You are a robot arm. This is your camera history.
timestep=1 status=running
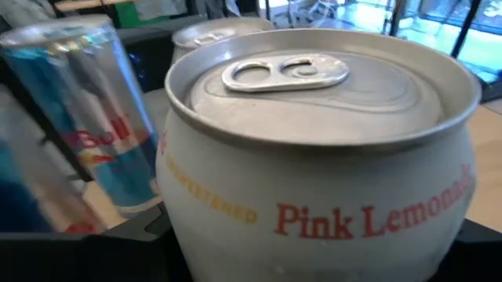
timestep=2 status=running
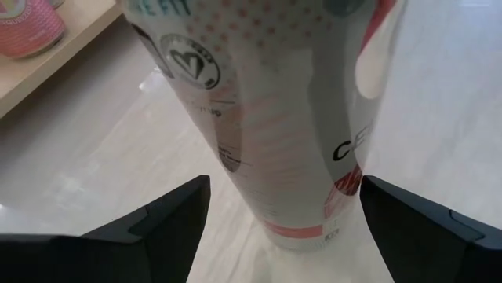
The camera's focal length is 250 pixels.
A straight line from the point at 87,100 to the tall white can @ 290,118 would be 29 cm long.
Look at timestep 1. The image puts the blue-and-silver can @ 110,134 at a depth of 15 cm.
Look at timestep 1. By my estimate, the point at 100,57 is 13 cm from the camera.
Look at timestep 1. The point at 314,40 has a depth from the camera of 10 cm.
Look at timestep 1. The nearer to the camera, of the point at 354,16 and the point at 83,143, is the point at 83,143.
